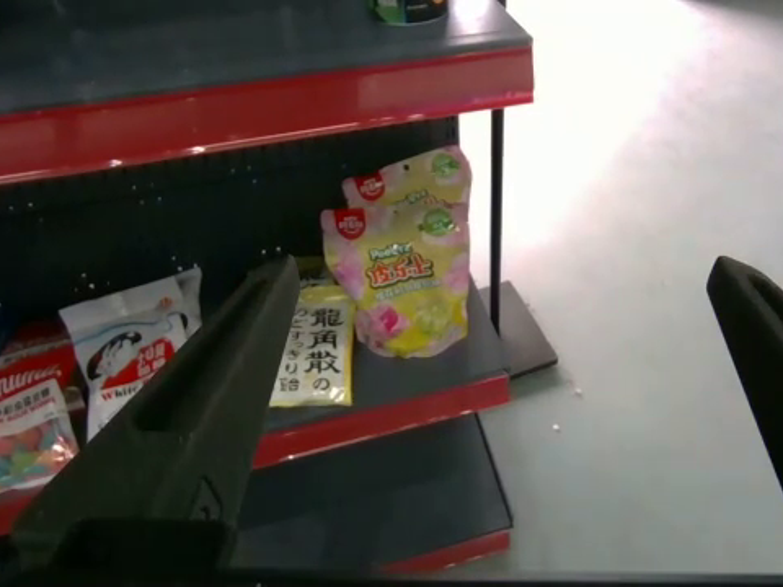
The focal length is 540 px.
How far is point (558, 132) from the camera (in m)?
2.07
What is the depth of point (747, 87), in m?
2.32
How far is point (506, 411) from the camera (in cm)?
124.7
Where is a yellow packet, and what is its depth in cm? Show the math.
Location: (393, 247)
Edges: (343, 285), (469, 277)
Apparent size = √((469 − 343)² + (285 − 277)²) = 126 px
Real size ≈ 15.3 cm
Depth = focal length × real size ÷ apparent size = 540 × 15.3 ÷ 126 = 65.6 cm
